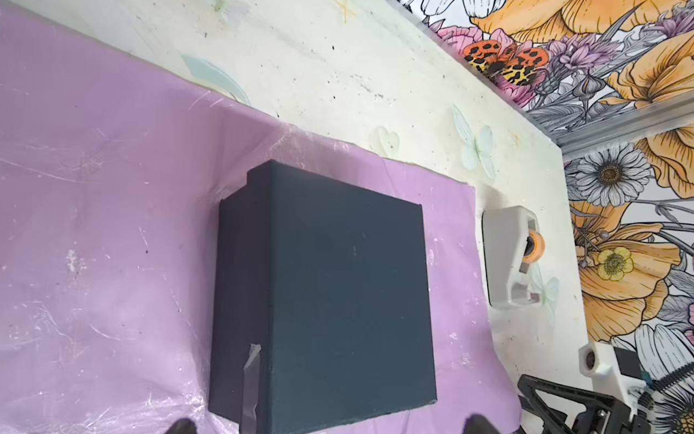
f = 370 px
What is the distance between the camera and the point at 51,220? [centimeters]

18.8 cm.

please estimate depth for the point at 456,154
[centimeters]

48.4 cm.

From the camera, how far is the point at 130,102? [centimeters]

22.8 cm.

